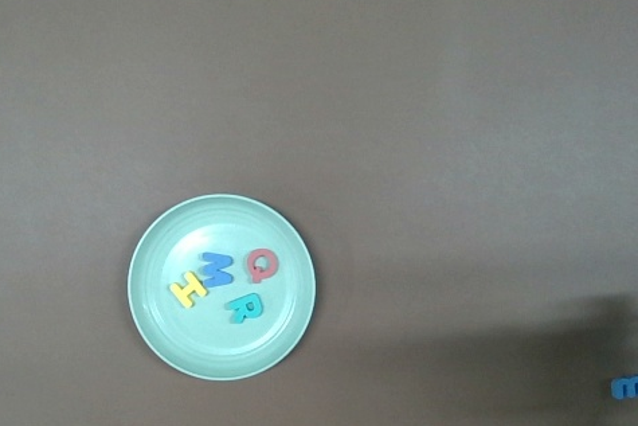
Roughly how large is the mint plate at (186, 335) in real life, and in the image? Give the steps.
True size: about 20.3 cm
Edges: (155, 353), (288, 220)
Size in pixels = sqrt((288 - 155)^2 + (353 - 220)^2) = 188 px
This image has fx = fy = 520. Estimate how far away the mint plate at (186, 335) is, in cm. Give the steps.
Distance = focal length * true size / size in pixels = 520 * 20.3 / 188 = 56.1 cm
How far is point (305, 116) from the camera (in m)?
0.559
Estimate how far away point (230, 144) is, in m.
0.562
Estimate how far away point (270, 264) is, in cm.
56.8
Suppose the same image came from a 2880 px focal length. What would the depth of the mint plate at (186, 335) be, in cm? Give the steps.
Distance = focal length * true size / size in pixels = 2880 * 20.3 / 188 = 311.0 cm
